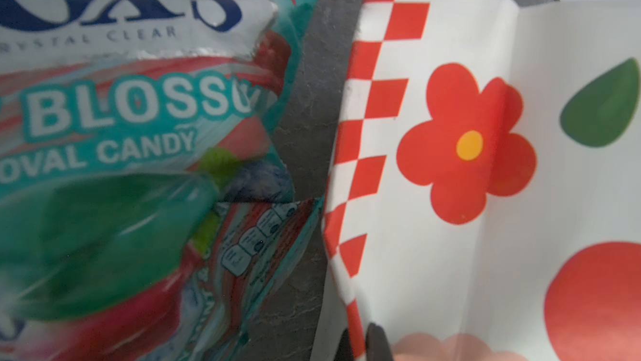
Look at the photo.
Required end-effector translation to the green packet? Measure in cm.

6.1 cm left; 3.9 cm up; 0.1 cm back.

